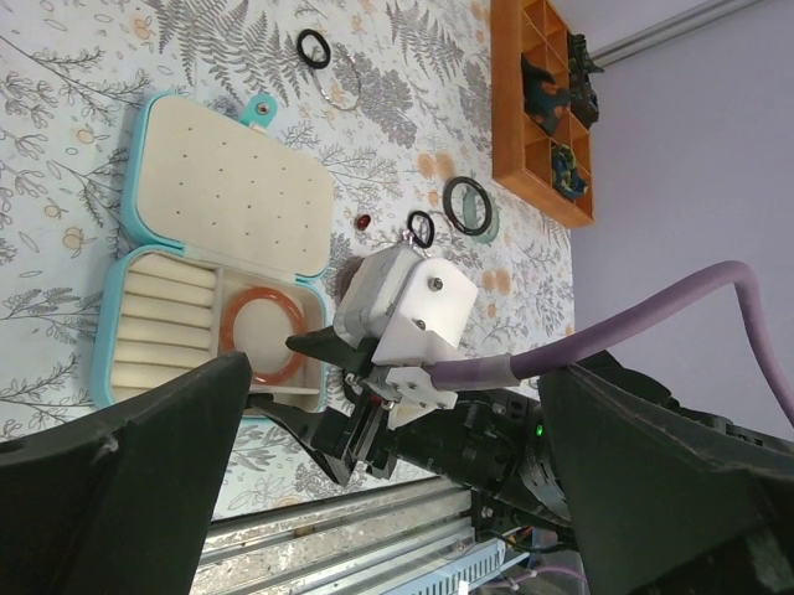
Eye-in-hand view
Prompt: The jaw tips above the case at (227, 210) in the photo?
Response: no

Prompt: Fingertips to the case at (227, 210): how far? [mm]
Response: 244 millimetres

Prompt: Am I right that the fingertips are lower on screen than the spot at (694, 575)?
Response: no

